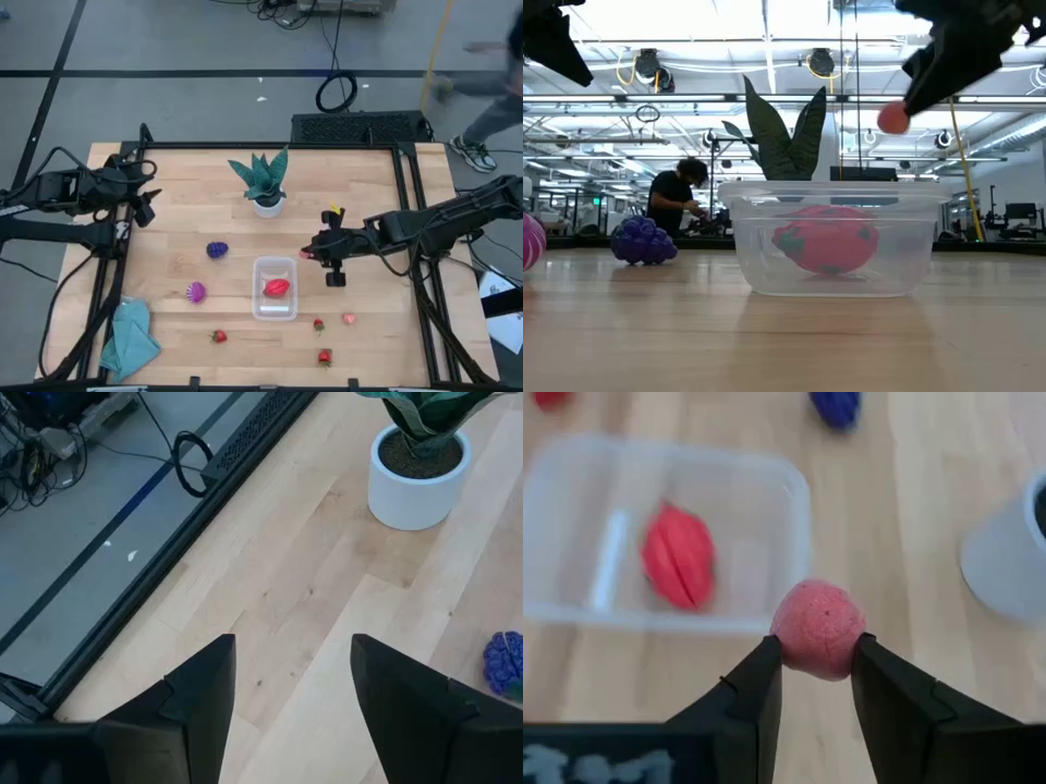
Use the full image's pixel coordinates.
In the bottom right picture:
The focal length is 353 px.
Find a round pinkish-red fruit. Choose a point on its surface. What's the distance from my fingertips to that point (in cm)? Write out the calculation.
Where the fingertips would meet: at (816, 650), depth ≈ 10.9 cm
Round pinkish-red fruit: at (819, 628), depth ≈ 10.3 cm
Ahead = object depth - fingertip depth = 10.3 - 10.9 = -0.6 cm
Right of the fingertips ≈ 0.0 cm
Down from the fingertips ≈ -0.7 cm
Straight-line distance = sqrt(ahead^2 + right^2 + down^2) = sqrt((-0.6)^2 + 0.0^2 + (-0.7)^2) = 0.9 cm
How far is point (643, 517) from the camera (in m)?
0.271
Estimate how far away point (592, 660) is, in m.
0.230
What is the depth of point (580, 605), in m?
0.241
